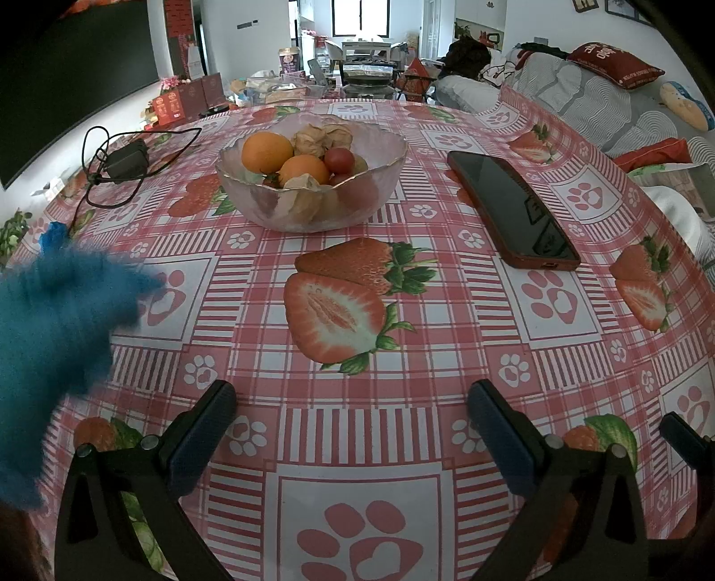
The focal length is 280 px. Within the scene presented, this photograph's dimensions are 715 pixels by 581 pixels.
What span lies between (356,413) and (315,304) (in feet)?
0.195

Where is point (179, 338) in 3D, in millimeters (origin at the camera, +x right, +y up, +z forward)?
(-93, -18, 128)

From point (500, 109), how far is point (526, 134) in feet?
0.355

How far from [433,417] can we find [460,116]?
1.532 ft

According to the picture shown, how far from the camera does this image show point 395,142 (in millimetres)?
165

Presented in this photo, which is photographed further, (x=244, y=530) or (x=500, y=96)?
(x=500, y=96)

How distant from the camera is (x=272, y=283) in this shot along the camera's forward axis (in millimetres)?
149

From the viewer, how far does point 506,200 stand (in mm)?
188

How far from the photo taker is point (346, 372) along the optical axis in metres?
0.118

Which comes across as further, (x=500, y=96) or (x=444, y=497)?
(x=500, y=96)

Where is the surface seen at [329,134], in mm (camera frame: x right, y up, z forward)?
(-16, 128, 177)

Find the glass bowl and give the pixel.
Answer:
(384,188)

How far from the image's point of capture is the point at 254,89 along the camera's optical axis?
644mm

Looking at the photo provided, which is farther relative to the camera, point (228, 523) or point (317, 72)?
point (317, 72)

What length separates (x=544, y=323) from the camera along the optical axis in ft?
0.433

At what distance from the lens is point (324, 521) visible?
8.1cm

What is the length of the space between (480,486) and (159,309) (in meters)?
0.192

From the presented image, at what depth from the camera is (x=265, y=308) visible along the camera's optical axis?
13.9 centimetres
